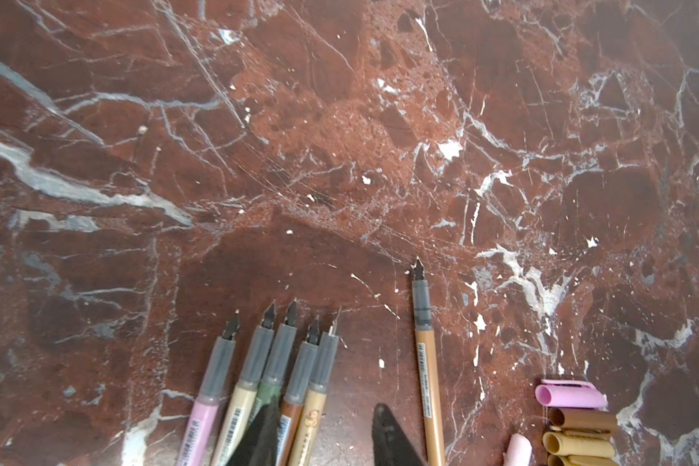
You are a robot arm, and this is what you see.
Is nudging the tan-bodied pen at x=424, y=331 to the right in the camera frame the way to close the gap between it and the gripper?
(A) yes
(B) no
B
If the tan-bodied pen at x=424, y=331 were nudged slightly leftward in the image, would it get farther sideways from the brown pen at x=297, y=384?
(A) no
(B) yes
A
